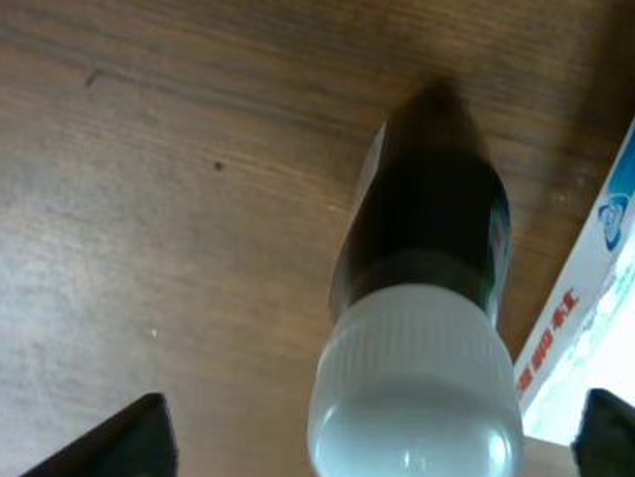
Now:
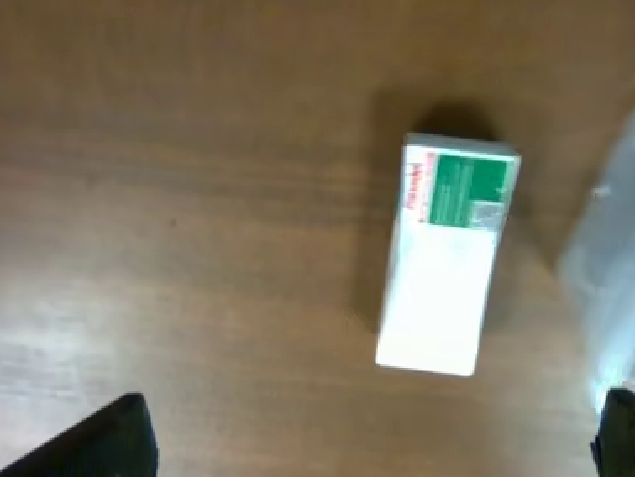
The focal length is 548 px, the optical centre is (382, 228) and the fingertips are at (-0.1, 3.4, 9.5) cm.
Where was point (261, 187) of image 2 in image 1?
[377, 128]
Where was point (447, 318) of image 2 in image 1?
out of view
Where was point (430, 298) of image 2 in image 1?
out of view
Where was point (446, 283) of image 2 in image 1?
out of view
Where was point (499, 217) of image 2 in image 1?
out of view
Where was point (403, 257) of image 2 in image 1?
[622, 285]
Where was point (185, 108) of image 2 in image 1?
out of view
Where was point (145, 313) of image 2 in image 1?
[154, 297]
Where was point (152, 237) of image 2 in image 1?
[180, 184]
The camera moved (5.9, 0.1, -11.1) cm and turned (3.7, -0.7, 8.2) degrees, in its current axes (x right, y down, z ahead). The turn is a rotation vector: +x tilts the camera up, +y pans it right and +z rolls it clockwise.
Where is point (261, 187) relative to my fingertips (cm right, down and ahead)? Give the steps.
Match in image 1: (377, 128)
Lens distortion: small
Without the rotation = (377, 128) rotated by (-3.7, 0.7, -8.2) degrees = (372, 165)
Shift in x = 372 - 261 = 111 px
Pixels from centre = 372 - 382 = -10 px
Depth = (focal length * move right - pixels from centre * move ahead) / shift = (548 * 5.9 - (-10) * (-11.1)) / 111 = (3233.2 - 111) / 111 = 3122.2 / 111 = 28.1 cm
Right of the camera = (x - centre x) * depth / focal length = (261 - 382) * 28.1 / 548 = -6.2 cm
Down from the camera = (y - centre y) * depth / focal length = (187 - 228) * 28.1 / 548 = -2.1 cm
Offset = (right, down, depth) - fingertips = (-6.2, -2.1, 28.1) - (-0.1, 3.4, 9.5) = (-6.1, -5.5, 18.6) cm
Would closing now pinch that exact spot? no
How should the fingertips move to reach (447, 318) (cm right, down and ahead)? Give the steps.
Match in image 1: out of view, so can't triangulate
Depth by eye ~ 27.0 cm
Right of the camera = (x - centre x) * depth / focal length = (447 - 382) * 27.0 / 548 = 3.2 cm
Down from the camera = (y - centre y) * depth / focal length = (318 - 228) * 27.0 / 548 = 4.4 cm
Offset = (right, down, depth) - fingertips = (3.2, 4.4, 27.0) - (-0.1, 3.4, 9.5) = (3.3, 1.0, 17.5) cm
Would closing now pinch that exact spot? no
